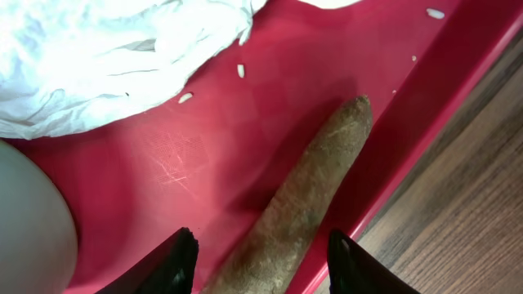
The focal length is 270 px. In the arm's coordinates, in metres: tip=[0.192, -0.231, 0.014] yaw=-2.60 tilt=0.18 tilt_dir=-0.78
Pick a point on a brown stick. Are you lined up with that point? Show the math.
Brown stick: at (257, 272)
Where the gripper would land: (259, 238)
Error right in the picture ~ -0.001 m
Error up in the picture ~ -0.011 m
Picture right, in the arm's axes = (cos(yaw), sin(yaw)) = (cos(-2.60), sin(-2.60)) = (-0.857, -0.516)
Picture up, in the arm's axes = (-sin(yaw), cos(yaw)) = (0.516, -0.857)
Move = error right * picture right + error up * picture up = -0.001 * (-0.857, -0.516) + (-0.011) * (0.516, -0.857) = (-0.005, 0.010) m
New position = tip + move = (0.192, -0.231) + (-0.005, 0.010) = (0.187, -0.221) m
Length of the move = sqrt((-0.005)**2 + 0.010**2) = 0.011 m
Lined up (within 0.02 m)? 0.011 < 0.02, so yes
